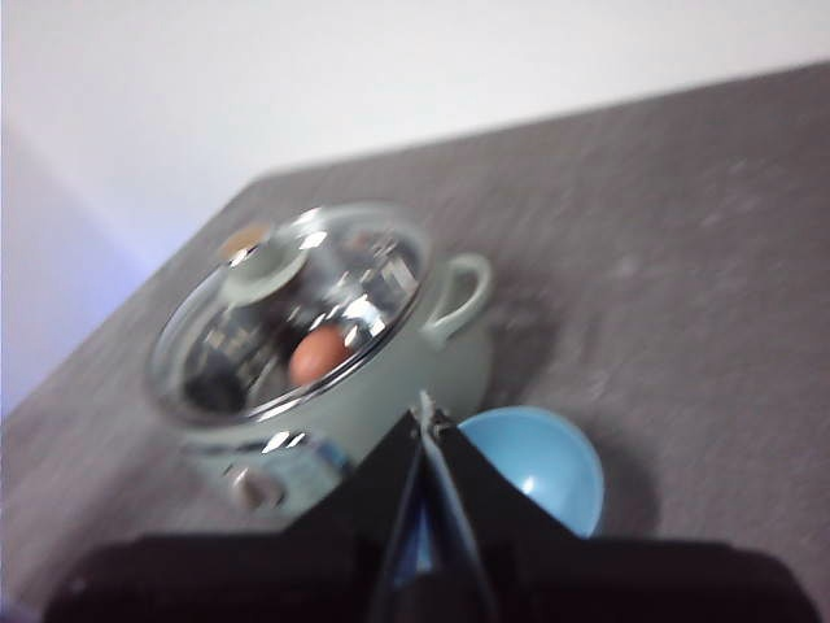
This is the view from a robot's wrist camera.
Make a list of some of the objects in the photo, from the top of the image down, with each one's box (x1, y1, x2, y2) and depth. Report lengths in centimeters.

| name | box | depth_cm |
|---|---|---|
| glass pot lid | [148, 204, 431, 424] | 53.4 |
| light green pot | [179, 254, 493, 522] | 36.9 |
| brown egg | [289, 326, 351, 385] | 47.4 |
| blue bowl | [459, 406, 604, 537] | 38.3 |

